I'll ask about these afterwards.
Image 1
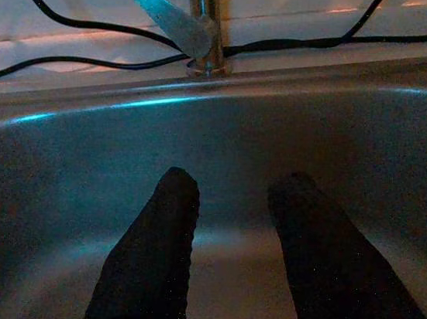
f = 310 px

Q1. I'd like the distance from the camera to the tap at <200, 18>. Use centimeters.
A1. Its depth is about 26.0 cm.

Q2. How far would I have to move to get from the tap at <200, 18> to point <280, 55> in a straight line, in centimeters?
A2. About 10.7 cm.

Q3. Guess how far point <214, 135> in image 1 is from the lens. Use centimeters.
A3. About 28.1 cm.

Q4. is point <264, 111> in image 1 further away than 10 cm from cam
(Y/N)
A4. Y

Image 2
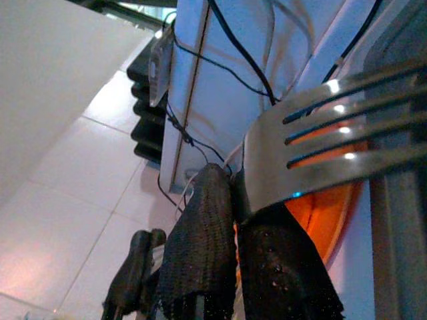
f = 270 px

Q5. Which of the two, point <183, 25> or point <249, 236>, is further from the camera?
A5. Point <183, 25> sits farther back.

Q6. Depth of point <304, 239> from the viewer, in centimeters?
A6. 6.4 cm from the camera.

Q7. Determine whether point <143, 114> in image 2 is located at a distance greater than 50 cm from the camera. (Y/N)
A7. Y

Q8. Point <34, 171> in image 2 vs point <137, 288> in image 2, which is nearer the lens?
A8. Point <137, 288> in image 2 sits closer.

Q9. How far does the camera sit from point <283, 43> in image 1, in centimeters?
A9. Looks like 32.9 cm.

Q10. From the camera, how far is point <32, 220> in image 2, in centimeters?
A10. The camera is 78.9 cm from point <32, 220> in image 2.

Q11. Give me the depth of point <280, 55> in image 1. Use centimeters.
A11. 32.7 cm from the camera.

